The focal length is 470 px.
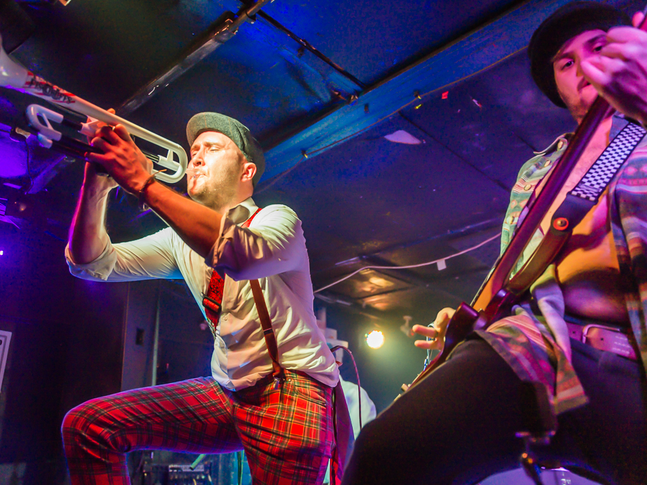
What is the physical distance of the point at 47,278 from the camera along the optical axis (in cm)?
491

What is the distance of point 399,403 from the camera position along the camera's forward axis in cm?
98

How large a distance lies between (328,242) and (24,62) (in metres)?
3.40

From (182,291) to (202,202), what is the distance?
11.3ft

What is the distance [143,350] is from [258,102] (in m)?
2.68

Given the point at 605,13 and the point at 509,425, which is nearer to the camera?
the point at 509,425

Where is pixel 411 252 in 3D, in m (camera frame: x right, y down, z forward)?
(1.08, 0.12, 5.72)

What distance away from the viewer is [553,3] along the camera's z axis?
2450 millimetres

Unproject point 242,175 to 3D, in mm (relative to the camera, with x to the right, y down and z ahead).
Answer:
(-451, -372, 2601)

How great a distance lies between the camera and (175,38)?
110 inches

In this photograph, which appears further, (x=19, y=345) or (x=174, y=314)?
(x=174, y=314)

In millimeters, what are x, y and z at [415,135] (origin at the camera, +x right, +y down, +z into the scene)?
(723, -840, 3682)

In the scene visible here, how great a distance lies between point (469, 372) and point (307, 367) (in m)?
1.03

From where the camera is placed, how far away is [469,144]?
12.4 feet

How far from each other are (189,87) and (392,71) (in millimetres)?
1369

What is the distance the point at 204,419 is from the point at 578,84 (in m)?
1.84

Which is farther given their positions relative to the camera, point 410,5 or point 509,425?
point 410,5

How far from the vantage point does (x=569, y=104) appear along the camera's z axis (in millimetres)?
1524

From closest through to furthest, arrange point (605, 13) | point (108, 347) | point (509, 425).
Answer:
point (509, 425) → point (605, 13) → point (108, 347)

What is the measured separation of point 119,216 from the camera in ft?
15.3

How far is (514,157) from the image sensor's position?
12.9 ft

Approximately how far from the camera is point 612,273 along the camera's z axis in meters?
1.08

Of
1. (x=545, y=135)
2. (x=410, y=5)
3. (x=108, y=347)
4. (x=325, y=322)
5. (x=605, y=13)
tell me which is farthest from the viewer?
(x=325, y=322)
